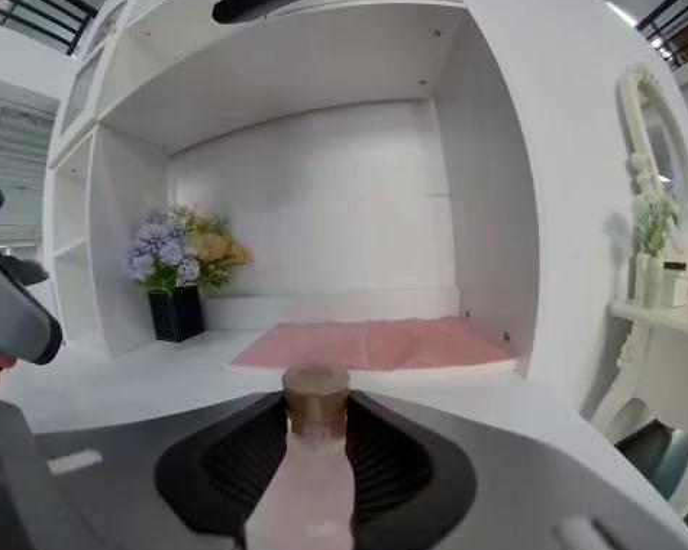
### Which has more distance from the camera: the small container seen at (316, 401) or the spot at pixel (238, 301)? Reply in plain English.
It's the spot at pixel (238, 301).

